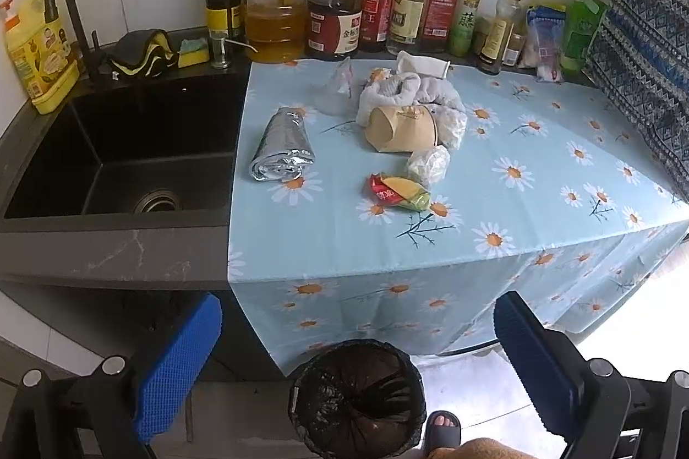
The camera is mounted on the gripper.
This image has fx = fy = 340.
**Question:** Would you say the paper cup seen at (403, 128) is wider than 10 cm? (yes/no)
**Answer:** no

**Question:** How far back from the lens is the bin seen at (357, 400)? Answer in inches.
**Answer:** The bin seen at (357, 400) sits about 25.8 in away.

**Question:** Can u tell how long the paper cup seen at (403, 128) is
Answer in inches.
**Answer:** My estimate is 3.7 in.

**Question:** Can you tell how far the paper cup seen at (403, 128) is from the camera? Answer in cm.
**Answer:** Roughly 42.1 cm from the viewpoint.

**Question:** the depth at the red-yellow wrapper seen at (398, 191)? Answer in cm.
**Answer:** Estimated at 38.0 cm.

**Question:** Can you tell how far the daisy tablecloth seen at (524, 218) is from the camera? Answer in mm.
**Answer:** It's 404 mm away.

